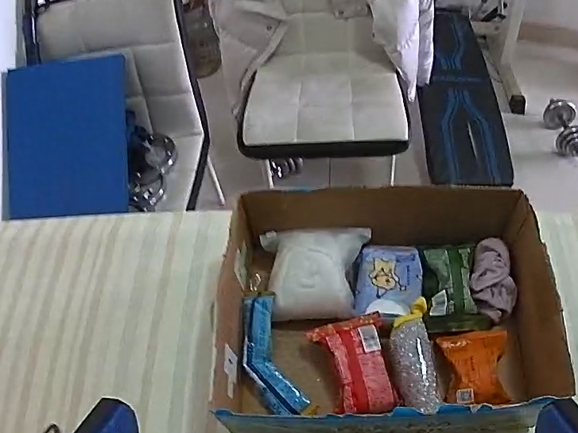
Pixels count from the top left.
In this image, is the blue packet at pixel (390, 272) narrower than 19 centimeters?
yes
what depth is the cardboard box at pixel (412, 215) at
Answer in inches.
22.5 inches
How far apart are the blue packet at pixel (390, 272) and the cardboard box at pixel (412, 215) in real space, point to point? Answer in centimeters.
7.3 centimeters
